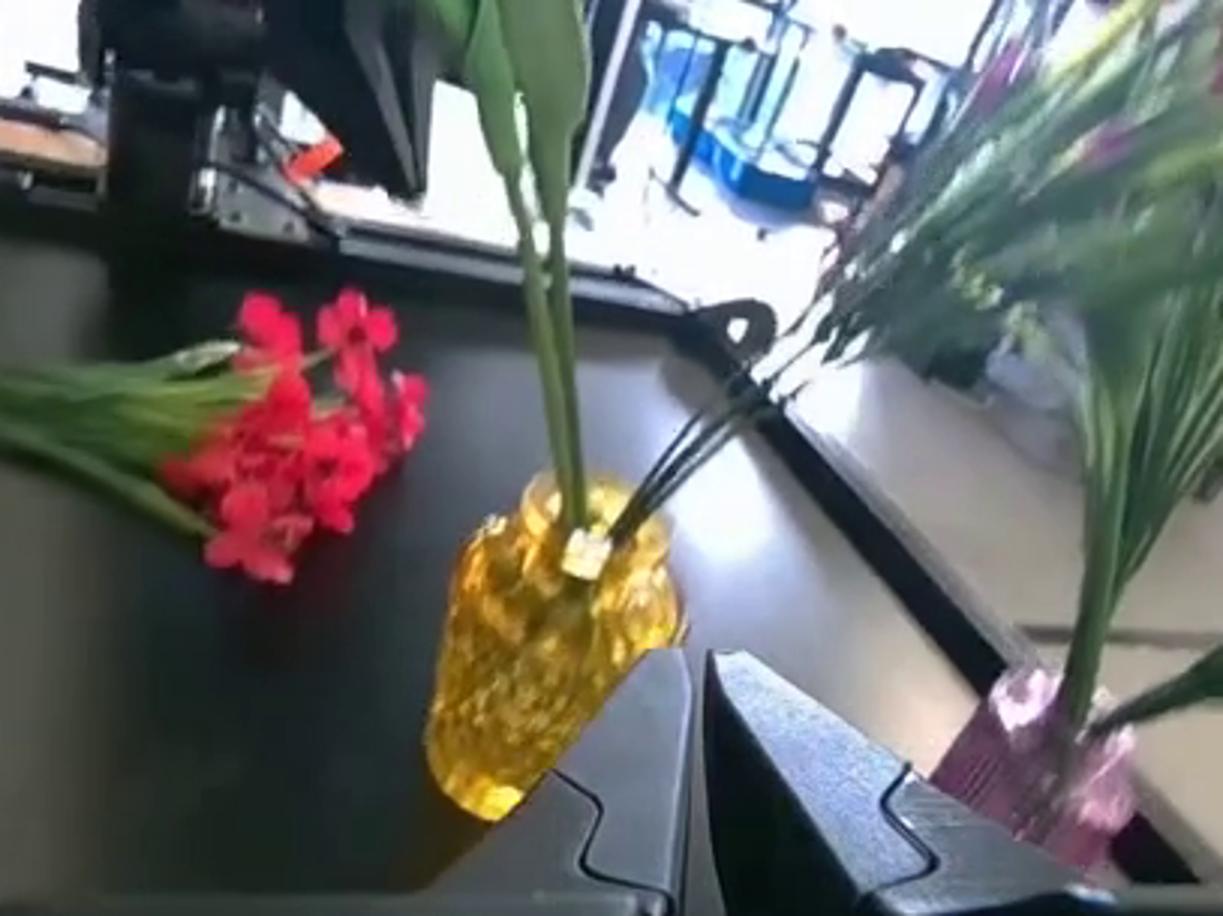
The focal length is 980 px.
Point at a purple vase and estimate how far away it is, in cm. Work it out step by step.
Pixel: (1053, 785)
Edges: (974, 717), (1130, 812)
Apparent size = sqrt((1130 - 974)**2 + (812 - 717)**2) = 183 px
Actual size ~ 5.6 cm
Depth = focal length * actual size / apparent size = 980 * 5.6 / 183 = 30.0 cm
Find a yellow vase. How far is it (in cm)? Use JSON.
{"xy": [551, 632], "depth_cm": 27.0}
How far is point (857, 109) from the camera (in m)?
4.385
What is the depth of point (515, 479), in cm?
48.1
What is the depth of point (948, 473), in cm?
288.7
